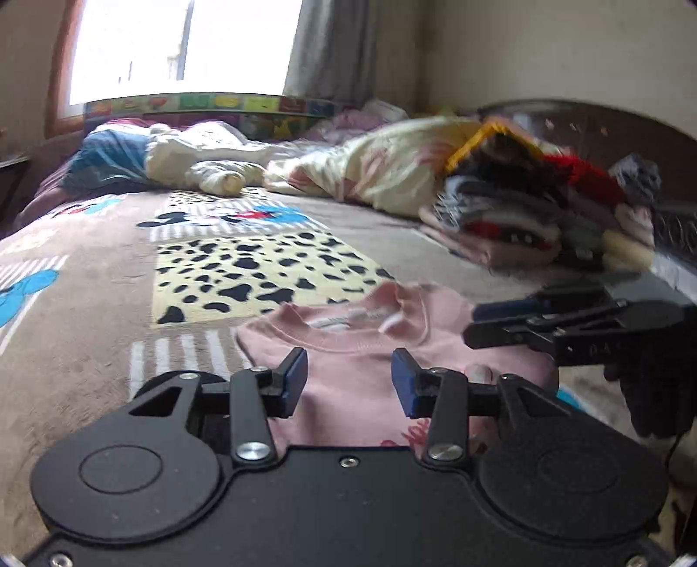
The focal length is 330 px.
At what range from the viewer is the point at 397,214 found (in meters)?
0.767

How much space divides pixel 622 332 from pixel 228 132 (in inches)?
55.90

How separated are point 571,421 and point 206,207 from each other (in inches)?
31.77

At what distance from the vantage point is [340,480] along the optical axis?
5.3 centimetres

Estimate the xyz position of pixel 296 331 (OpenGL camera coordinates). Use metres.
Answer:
(-0.036, -0.033, -0.214)

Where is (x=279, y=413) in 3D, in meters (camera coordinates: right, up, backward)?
(-0.023, -0.043, -0.099)

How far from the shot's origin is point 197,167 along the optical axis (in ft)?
3.027

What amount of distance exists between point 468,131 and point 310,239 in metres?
0.504

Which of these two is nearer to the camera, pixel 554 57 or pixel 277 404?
pixel 277 404

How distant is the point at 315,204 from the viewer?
0.833 metres

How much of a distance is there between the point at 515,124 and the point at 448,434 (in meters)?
1.570

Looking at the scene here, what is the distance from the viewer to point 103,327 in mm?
247

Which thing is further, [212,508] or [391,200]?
[391,200]

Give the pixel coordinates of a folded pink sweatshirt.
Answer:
(349,349)

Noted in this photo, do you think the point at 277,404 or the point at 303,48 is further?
the point at 303,48

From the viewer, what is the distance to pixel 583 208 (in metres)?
0.562

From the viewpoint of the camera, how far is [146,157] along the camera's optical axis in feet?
3.041

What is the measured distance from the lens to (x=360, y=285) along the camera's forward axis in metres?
0.396
